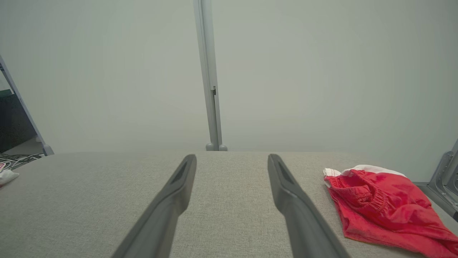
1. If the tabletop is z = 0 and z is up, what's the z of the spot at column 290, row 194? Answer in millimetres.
167
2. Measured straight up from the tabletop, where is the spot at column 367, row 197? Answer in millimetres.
40
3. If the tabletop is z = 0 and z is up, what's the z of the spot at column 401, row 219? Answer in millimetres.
20
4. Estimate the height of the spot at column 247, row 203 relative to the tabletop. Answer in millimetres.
0
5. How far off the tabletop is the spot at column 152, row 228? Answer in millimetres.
172
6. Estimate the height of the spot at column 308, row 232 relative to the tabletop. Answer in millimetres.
165
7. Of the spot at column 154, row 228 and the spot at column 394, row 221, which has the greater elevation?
spot at column 154, row 228
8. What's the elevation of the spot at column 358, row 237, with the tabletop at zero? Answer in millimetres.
0
